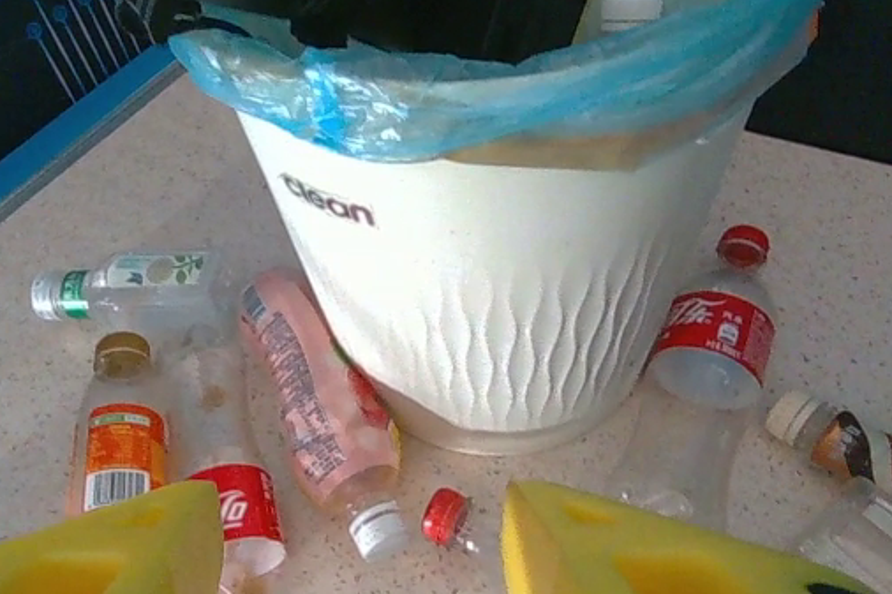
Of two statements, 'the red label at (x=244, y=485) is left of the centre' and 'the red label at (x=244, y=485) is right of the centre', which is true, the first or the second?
The first.
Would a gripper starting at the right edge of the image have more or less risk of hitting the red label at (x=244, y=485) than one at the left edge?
Less.
